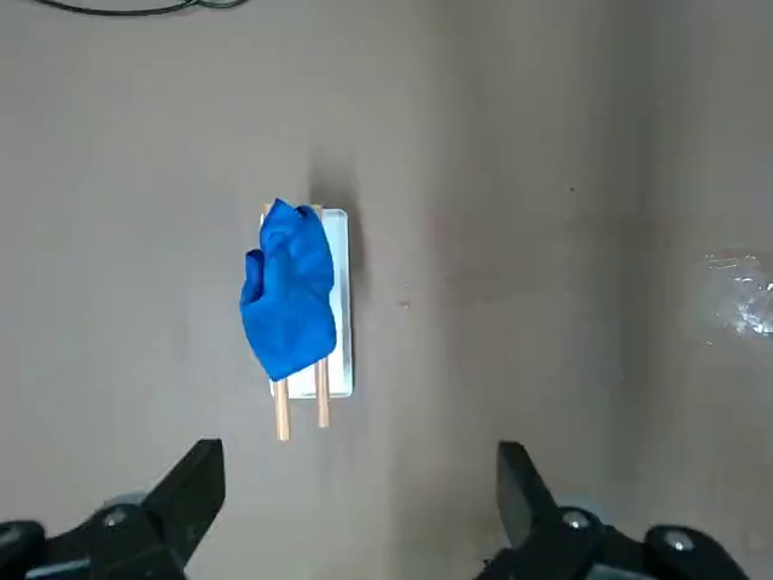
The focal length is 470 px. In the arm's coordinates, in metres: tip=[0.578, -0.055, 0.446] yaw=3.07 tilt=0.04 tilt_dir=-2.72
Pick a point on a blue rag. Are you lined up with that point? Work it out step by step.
Blue rag: pixel (291, 306)
Going straight down, the gripper lands at: (374, 299)
Error right in the image ≈ -0.074 m
Error up in the image ≈ 0.014 m
Image right, in the arm's axes = (cos(yaw), sin(yaw)) = (cos(3.07), sin(3.07)) = (-0.997, 0.072)
Image up, in the arm's axes = (-sin(yaw), cos(yaw)) = (-0.072, -0.997)
Move = error right × image right + error up × image up = -0.074 × (-0.997, 0.072) + 0.014 × (-0.072, -0.997) = (0.073, -0.019) m
Target = tip + move = (0.578, -0.055) + (0.073, -0.019) = (0.651, -0.074) m
Distance to move = √(0.073² + (-0.019)²) = 0.075 m
Lined up (within 0.02 m)? 0.075 ≥ 0.02, so no
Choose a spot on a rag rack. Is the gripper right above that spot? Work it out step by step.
Rag rack: pixel (323, 393)
Going straight down, the gripper lands at: (374, 299)
Error right in the image ≈ -0.063 m
Error up in the image ≈ -0.107 m
Image right, in the arm's axes = (cos(yaw), sin(yaw)) = (cos(3.07), sin(3.07)) = (-0.997, 0.072)
Image up, in the arm's axes = (-sin(yaw), cos(yaw)) = (-0.072, -0.997)
Move = error right × image right + error up × image up = -0.063 × (-0.997, 0.072) + (-0.107) × (-0.072, -0.997) = (0.071, 0.102) m
Target = tip + move = (0.578, -0.055) + (0.071, 0.102) = (0.649, 0.047) m
Distance to move = √(0.071² + 0.102²) = 0.124 m
Lined up (within 0.02 m)? 0.124 ≥ 0.02, so no
